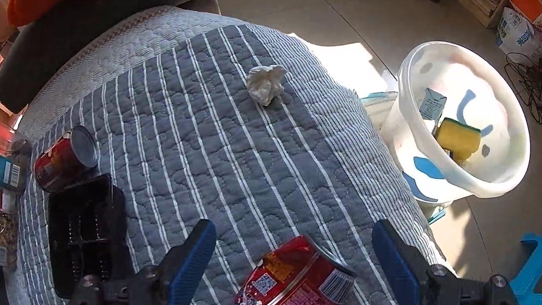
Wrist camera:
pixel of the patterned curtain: No patterned curtain visible
striped grey quilt pixel: 211,158
camera-to-yellow sponge distance: 25.5 cm
